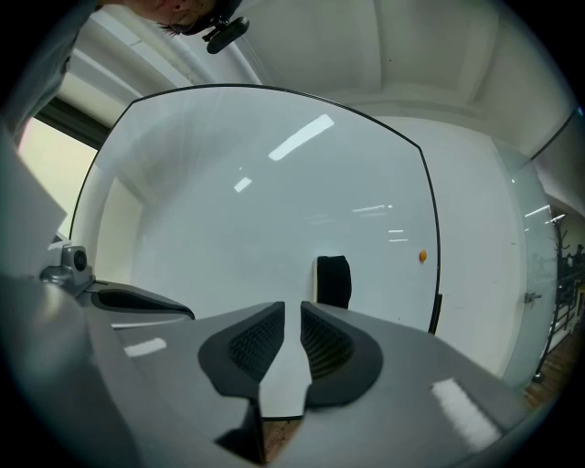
Looking at the spot at (175, 252) and the spot at (245, 157), what sits nearer the lens is the spot at (175, 252).
The estimated depth of the spot at (260, 231) from the camera is 24 cm.
In this image, the depth of the spot at (267, 169) is roughly 26 cm.
The spot at (237, 139) and the spot at (389, 310) are 53 cm apart.
The segment joining the spot at (245, 157) and the spot at (260, 231) has a length of 16 cm.
